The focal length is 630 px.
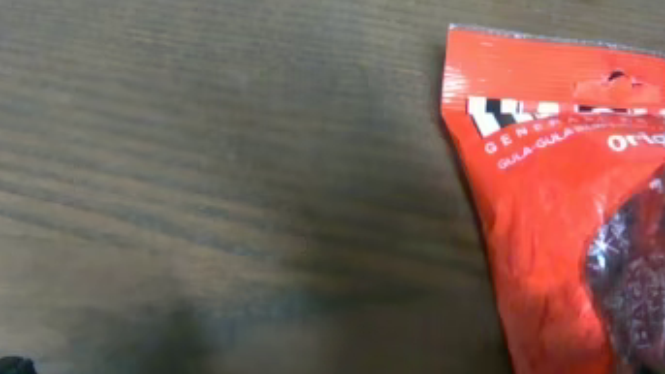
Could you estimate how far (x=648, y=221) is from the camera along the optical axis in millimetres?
158

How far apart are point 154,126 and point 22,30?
0.07m

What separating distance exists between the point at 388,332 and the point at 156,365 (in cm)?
6.6

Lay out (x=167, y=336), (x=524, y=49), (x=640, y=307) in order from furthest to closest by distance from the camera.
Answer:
(x=524, y=49) > (x=167, y=336) > (x=640, y=307)

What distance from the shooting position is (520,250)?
0.577 ft

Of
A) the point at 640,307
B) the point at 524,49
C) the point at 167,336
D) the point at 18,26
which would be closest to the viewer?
the point at 640,307

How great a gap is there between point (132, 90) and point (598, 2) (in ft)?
0.59

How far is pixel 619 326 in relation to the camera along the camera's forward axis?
0.15m

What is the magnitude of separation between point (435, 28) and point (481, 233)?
8.2 cm

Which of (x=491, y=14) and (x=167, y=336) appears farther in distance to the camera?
(x=491, y=14)

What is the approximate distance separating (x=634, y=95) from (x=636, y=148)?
0.04 meters

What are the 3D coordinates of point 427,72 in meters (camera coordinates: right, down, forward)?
(0.034, -0.041, 0.224)

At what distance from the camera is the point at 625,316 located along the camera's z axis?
0.505 ft

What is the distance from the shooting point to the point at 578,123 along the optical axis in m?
0.18

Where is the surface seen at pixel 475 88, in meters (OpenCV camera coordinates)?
(0.045, -0.031, 0.196)

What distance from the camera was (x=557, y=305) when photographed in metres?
0.17

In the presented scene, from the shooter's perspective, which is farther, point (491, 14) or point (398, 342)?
point (491, 14)

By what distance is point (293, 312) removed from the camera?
0.18m

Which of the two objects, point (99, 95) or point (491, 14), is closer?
point (99, 95)

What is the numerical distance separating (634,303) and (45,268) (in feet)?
0.53

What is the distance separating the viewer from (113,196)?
19.5 cm

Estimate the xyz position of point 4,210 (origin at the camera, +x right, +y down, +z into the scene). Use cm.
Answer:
(-10.0, 0.7, 19.1)

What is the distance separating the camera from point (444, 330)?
7.24 inches
